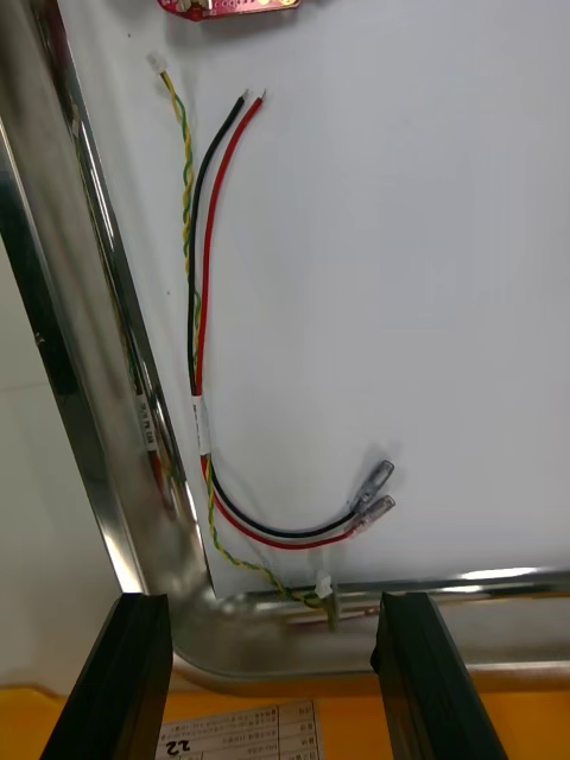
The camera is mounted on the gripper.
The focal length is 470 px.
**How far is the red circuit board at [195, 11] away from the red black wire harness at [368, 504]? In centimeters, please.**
About 16.8 centimetres

